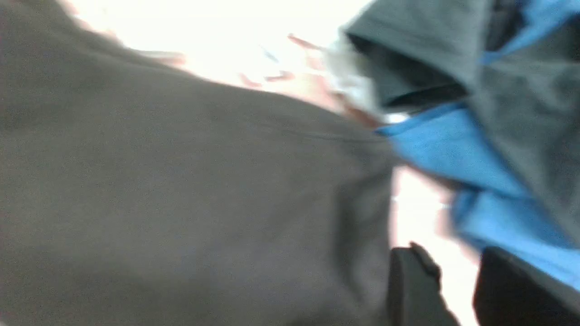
The camera is separated from the point at column 389, row 118 by 27.7 cm.
The camera is separated from the point at column 532, row 122 by 24.6 cm.
The camera is separated from the point at column 418, row 166 by 29.8 cm.
The camera is separated from the point at column 171, row 245 by 27.4 cm.
The camera is separated from the point at column 6, row 127 by 26.1 cm.
The camera is separated from the point at column 531, row 179 by 25.3 cm.
